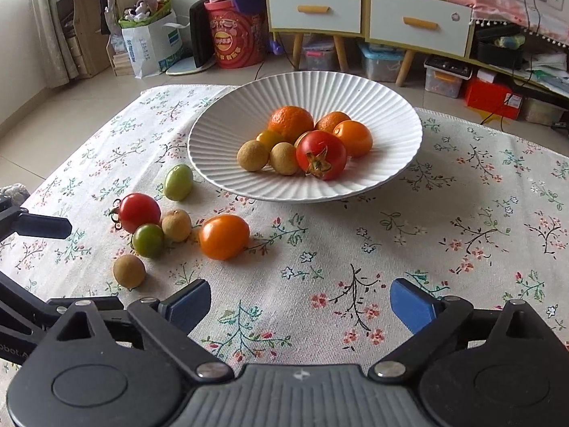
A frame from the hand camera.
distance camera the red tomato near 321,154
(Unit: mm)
About 207 millimetres.
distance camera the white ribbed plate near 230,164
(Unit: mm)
About 244 millimetres.
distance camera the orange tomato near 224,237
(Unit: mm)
About 203 millimetres.
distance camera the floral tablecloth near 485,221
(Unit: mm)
About 226 millimetres.
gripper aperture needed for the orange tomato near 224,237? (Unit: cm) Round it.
The orange tomato near 224,237: about 4 centimetres.
